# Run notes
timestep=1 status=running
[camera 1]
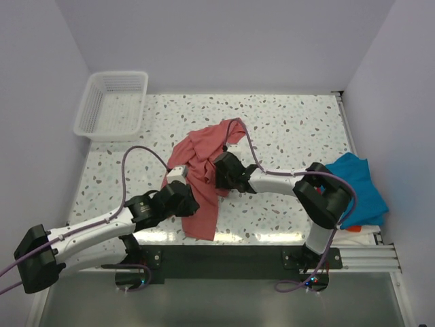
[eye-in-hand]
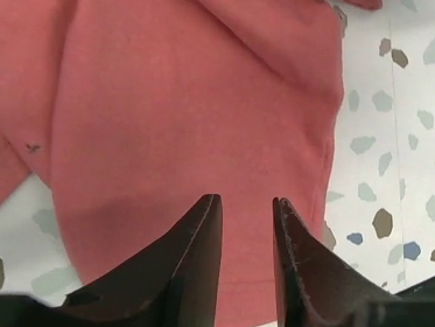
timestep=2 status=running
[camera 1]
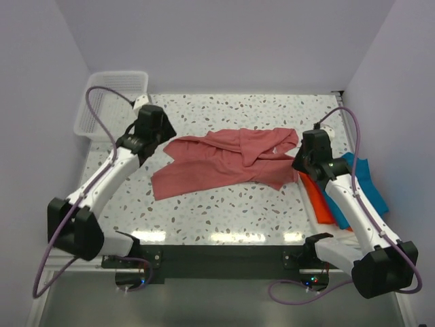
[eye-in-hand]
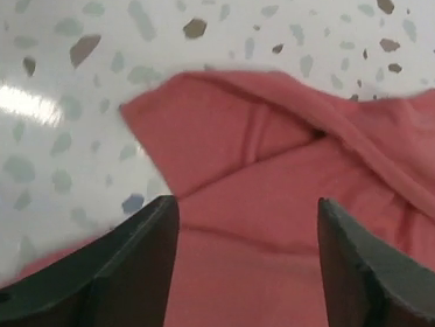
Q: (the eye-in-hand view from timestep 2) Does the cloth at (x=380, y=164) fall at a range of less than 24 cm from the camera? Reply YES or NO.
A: NO
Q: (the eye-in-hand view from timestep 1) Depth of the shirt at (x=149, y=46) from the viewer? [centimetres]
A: 19.8 cm
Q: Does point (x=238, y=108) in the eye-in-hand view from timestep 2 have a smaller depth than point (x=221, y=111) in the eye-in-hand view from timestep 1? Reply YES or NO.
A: NO
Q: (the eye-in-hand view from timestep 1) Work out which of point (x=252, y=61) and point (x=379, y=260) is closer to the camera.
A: Point (x=252, y=61)
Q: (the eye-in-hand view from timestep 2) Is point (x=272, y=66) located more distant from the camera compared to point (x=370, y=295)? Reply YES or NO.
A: YES
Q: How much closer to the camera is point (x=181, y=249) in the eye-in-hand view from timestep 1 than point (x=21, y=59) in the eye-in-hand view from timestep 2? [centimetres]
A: 20.8 cm
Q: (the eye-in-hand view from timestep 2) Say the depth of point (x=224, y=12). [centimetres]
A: 34.3 cm
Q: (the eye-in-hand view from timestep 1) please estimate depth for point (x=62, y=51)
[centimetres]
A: 18.9 cm
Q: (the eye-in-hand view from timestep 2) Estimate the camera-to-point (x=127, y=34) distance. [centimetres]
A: 32.6 cm
